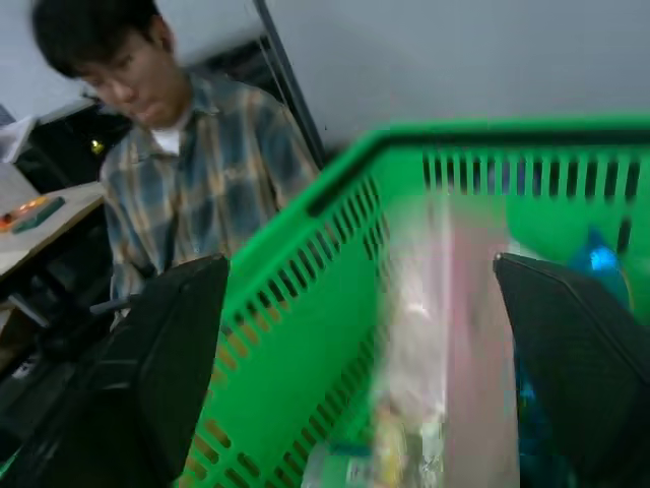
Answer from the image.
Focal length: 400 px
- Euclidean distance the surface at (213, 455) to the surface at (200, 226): 23.5 inches
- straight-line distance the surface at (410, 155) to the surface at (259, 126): 17.9 inches
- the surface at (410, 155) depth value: 15.6 inches
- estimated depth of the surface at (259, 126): 30.5 inches
